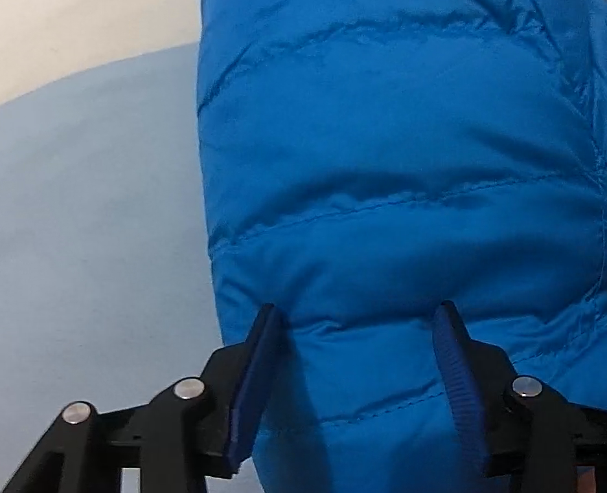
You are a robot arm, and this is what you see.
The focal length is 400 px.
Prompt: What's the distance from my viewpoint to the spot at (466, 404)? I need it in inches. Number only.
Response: 3.0

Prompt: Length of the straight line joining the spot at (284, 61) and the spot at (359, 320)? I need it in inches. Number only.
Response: 3.6

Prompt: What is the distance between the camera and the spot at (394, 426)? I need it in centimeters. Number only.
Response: 10.4

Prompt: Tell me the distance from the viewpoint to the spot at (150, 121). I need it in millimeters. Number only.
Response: 205

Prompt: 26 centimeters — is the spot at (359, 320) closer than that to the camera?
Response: yes

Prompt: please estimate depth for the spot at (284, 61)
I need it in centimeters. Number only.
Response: 13.1

